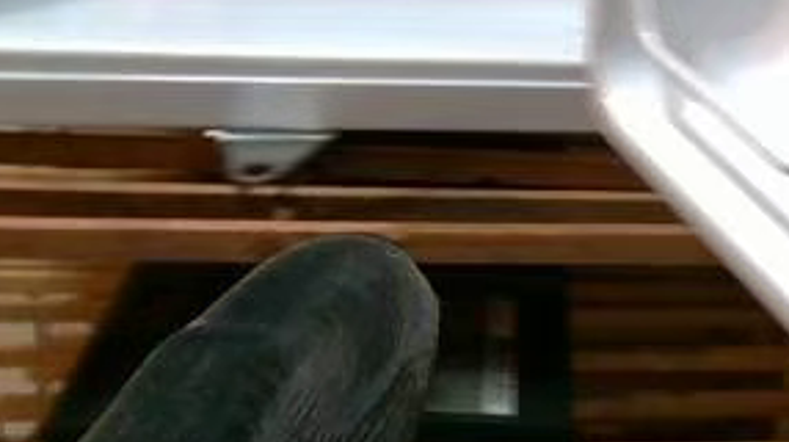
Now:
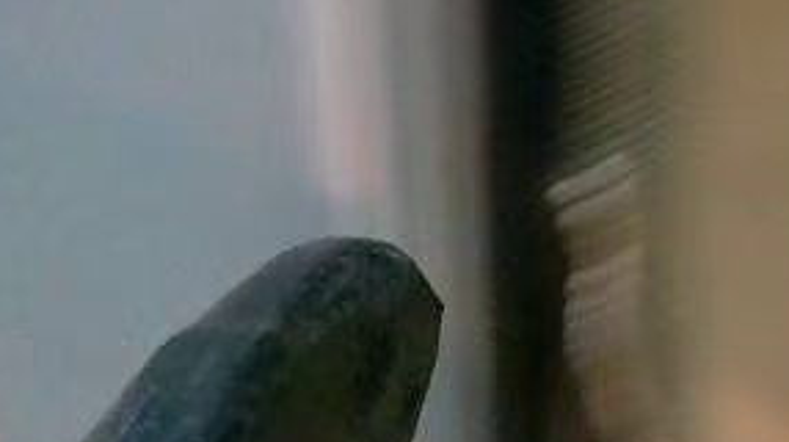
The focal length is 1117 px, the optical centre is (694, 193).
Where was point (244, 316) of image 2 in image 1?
on the gripper
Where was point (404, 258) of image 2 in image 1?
on the gripper
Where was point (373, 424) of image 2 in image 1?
on the gripper
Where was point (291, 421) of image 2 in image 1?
on the gripper
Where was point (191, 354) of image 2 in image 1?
on the gripper
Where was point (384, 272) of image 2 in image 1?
on the gripper
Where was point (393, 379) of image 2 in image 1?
on the gripper
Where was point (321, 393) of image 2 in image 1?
on the gripper
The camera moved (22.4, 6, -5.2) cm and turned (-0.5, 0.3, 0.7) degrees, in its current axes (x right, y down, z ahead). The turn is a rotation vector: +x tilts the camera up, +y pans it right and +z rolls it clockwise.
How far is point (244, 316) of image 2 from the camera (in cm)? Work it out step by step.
In image 1: it moves with the camera, so can't triangulate
Depth ≈ 7.8 cm
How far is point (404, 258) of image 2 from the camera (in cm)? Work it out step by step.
In image 1: it moves with the camera, so can't triangulate
Depth ≈ 9.6 cm
